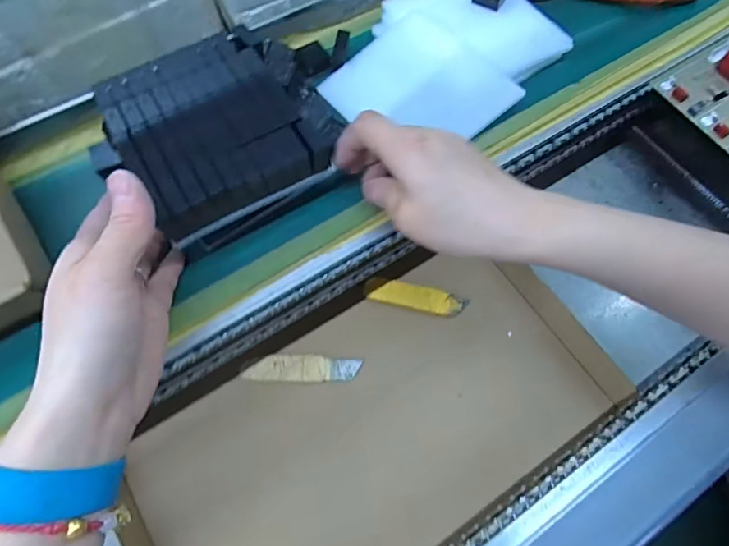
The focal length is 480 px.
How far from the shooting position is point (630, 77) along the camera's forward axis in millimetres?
386

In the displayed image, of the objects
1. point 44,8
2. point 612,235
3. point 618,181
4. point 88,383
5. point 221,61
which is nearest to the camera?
point 88,383

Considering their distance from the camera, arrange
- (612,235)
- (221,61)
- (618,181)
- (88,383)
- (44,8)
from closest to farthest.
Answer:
1. (88,383)
2. (612,235)
3. (221,61)
4. (44,8)
5. (618,181)

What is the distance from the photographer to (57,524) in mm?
204

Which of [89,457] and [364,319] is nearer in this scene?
[89,457]

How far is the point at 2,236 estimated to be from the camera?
287 millimetres

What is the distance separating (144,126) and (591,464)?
341mm

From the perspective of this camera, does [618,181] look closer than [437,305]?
No

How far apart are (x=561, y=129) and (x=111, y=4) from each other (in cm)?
39.1

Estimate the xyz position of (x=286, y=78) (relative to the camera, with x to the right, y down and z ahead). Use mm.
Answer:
(-61, -154, 378)

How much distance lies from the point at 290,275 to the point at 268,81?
0.130 meters

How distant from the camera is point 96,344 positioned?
8.53 inches

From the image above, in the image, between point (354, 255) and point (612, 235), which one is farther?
point (354, 255)

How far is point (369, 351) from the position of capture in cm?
41.7

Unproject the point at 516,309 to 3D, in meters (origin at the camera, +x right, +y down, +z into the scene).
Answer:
(0.135, 0.032, 0.413)

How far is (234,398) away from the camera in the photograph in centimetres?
39.1

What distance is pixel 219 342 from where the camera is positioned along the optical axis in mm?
325

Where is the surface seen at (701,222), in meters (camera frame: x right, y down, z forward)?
(0.335, -0.050, 0.451)

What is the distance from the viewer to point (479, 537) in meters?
0.271

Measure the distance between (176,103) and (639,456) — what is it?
1.169ft

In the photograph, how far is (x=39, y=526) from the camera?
20.1cm

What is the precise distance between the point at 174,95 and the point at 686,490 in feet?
1.273

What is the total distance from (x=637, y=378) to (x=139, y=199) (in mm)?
416
